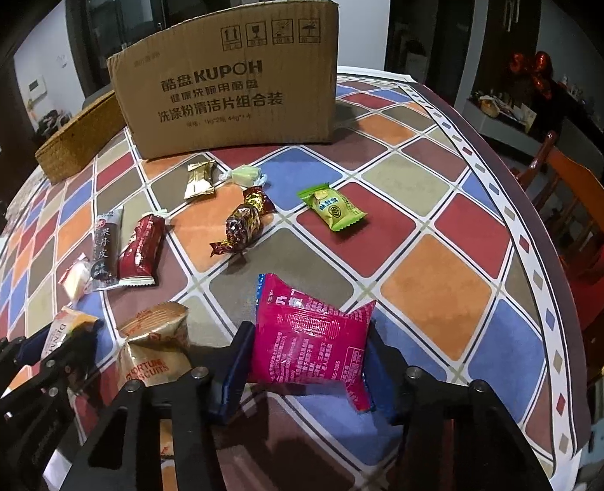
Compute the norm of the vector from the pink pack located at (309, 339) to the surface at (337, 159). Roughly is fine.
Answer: approx. 7 inches
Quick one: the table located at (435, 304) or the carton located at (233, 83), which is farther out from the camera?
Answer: the carton
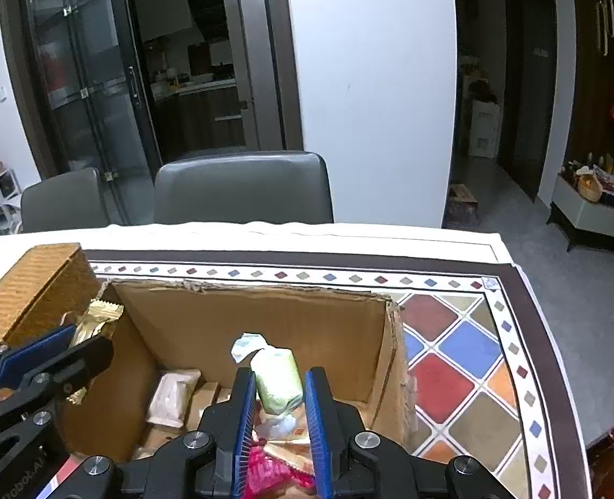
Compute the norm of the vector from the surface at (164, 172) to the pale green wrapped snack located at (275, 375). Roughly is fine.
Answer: approx. 25 inches
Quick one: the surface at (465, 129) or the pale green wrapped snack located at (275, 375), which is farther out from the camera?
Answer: the surface at (465, 129)
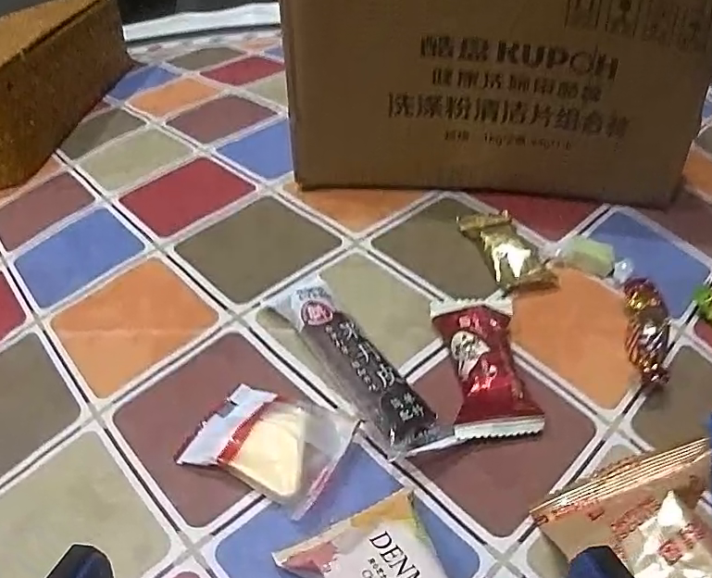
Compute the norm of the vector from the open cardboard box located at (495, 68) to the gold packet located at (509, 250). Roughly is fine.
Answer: approx. 4 inches
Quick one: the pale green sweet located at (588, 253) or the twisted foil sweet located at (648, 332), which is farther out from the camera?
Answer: the pale green sweet
